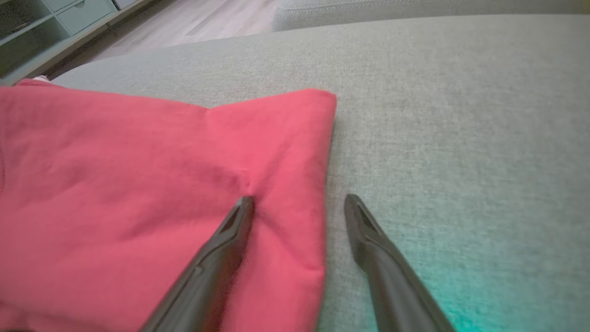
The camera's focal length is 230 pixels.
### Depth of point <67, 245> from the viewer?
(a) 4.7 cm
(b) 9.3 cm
(b)

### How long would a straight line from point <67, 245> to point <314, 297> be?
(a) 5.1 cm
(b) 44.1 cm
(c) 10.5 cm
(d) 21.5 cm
(c)

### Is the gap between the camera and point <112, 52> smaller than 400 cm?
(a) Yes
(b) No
(a)

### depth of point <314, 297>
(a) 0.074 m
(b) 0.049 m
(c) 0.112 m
(a)

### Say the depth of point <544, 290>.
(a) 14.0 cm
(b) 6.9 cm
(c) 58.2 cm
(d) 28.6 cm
(b)

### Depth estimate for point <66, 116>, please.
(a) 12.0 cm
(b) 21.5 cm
(a)

